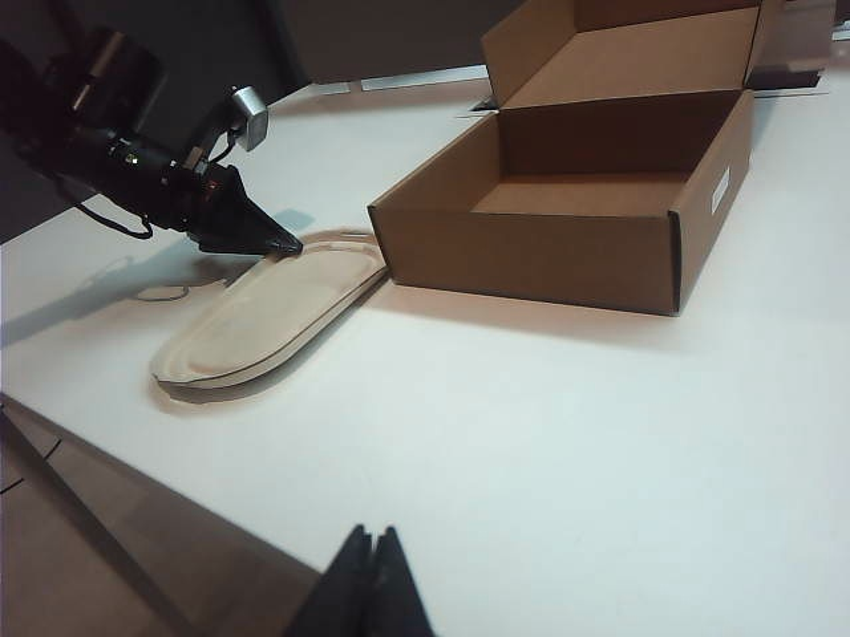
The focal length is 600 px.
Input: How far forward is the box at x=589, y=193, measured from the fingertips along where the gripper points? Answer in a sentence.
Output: The remaining forward travel before the fingers are even with the box at x=589, y=193 is 15.6 in.
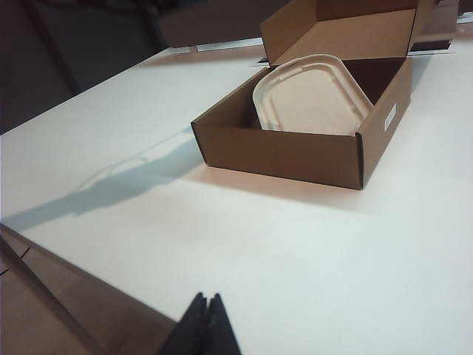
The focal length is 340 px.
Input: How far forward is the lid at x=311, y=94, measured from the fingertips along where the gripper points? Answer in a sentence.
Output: The remaining forward travel before the fingers are even with the lid at x=311, y=94 is 14.2 in.
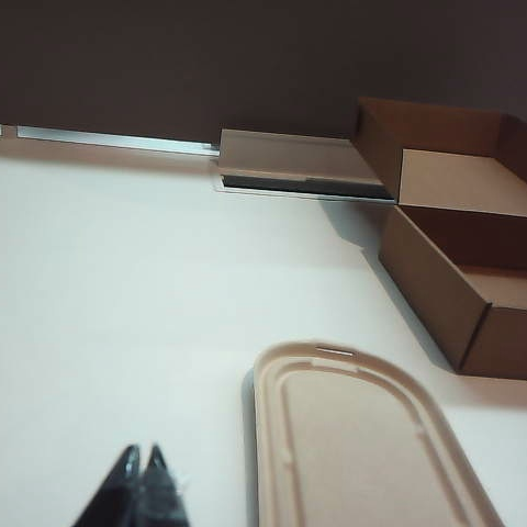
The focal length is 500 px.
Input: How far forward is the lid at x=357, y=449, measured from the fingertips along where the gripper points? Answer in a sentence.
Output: The remaining forward travel before the fingers are even with the lid at x=357, y=449 is 5.9 in.
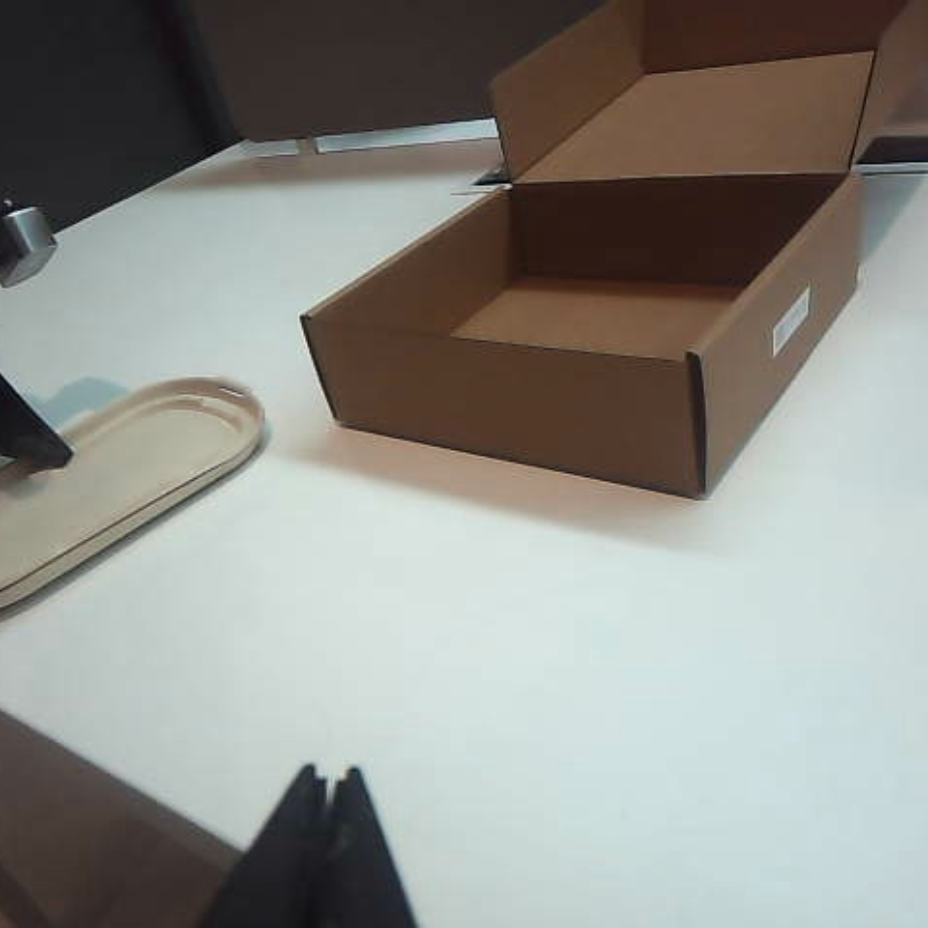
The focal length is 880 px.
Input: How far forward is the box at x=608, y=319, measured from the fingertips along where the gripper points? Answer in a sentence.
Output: The remaining forward travel before the fingers are even with the box at x=608, y=319 is 15.3 in.
